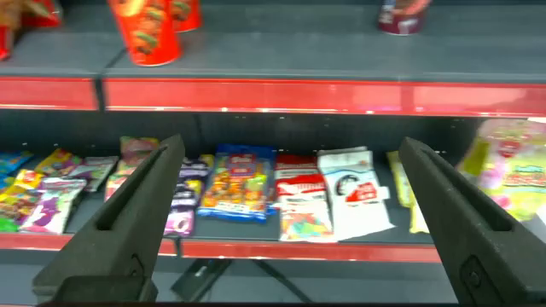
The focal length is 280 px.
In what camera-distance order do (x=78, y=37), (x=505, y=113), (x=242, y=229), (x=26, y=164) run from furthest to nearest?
(x=26, y=164) → (x=242, y=229) → (x=78, y=37) → (x=505, y=113)

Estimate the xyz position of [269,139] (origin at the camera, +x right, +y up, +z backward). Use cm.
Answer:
(-1.0, 5.2, -79.6)

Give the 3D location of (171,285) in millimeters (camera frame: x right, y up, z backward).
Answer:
(-333, -422, -923)

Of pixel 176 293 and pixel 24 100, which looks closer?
pixel 24 100

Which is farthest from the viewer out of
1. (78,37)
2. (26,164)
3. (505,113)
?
(26,164)

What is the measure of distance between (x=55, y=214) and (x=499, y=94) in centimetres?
90.7

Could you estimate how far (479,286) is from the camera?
3.10 inches

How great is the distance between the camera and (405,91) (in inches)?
13.28

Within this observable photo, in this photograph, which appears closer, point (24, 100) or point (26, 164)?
point (24, 100)

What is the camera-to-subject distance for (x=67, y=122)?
800 millimetres

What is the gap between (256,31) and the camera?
45.9cm

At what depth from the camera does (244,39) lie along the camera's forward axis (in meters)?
0.431

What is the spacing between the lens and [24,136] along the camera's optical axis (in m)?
0.831

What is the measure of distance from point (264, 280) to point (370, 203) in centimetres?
50.1

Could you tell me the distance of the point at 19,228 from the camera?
2.206 feet

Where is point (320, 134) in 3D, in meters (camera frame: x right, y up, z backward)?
(0.133, 0.065, -0.784)

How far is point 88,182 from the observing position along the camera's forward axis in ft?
2.471

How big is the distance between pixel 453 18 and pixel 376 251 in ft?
1.622

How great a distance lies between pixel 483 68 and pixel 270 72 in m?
0.269

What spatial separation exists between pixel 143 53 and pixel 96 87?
0.242 feet

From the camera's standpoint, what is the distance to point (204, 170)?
29.67 inches

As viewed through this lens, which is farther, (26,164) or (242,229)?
(26,164)

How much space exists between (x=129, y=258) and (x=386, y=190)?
2.313 ft
